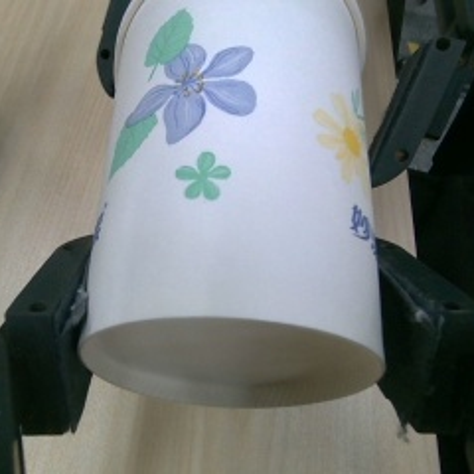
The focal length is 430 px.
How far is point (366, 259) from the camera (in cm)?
6.8
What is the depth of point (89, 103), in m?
0.21
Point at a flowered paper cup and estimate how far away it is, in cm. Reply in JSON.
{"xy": [239, 198], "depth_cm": 6.2}
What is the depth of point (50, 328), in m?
0.07
